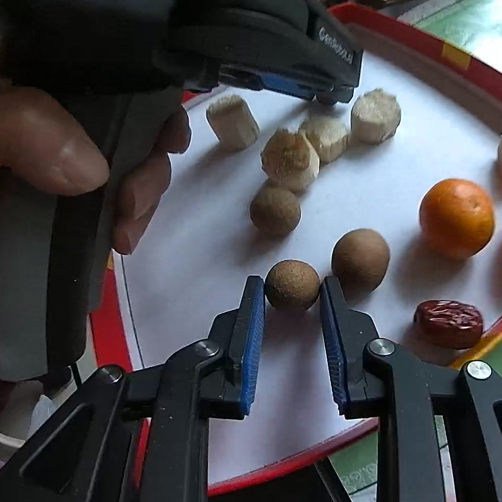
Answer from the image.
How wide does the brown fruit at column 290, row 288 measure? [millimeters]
The brown fruit at column 290, row 288 has a width of 21 millimeters.

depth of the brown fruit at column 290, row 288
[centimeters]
The brown fruit at column 290, row 288 appears at a camera distance of 11.3 centimeters.

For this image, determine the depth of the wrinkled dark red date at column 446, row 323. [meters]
The wrinkled dark red date at column 446, row 323 has a depth from the camera of 0.097 meters.

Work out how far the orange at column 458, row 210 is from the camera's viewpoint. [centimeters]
Seen from the camera, the orange at column 458, row 210 lies at a depth of 10.8 centimeters.

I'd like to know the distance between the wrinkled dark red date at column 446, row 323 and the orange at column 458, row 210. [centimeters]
Straight-line distance, the wrinkled dark red date at column 446, row 323 to the orange at column 458, row 210: 4.2 centimeters.

